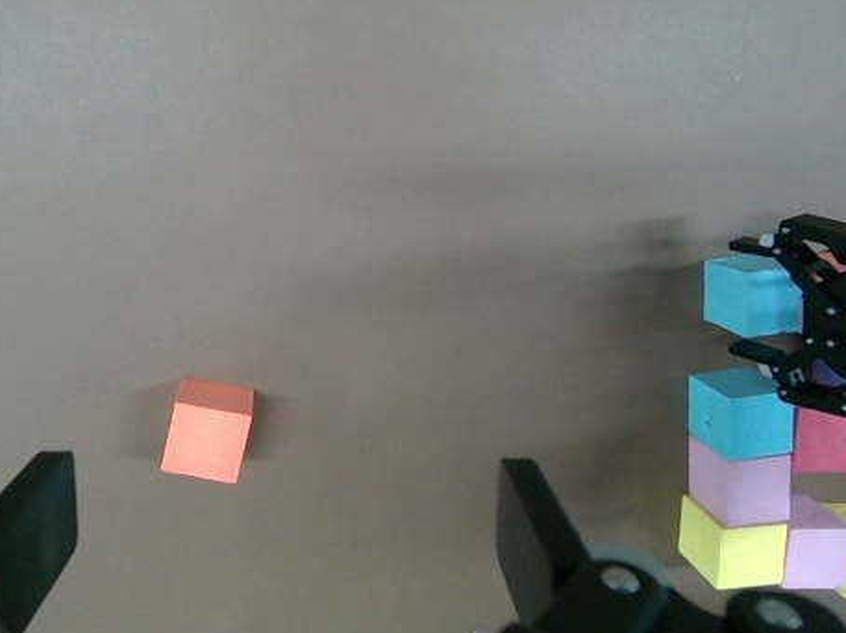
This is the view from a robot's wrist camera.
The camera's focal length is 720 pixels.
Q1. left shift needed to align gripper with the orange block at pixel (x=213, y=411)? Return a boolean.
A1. True

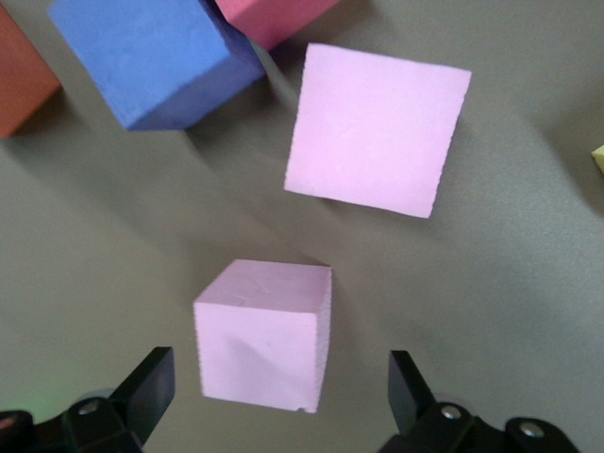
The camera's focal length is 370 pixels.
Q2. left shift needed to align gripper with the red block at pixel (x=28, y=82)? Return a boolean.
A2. True

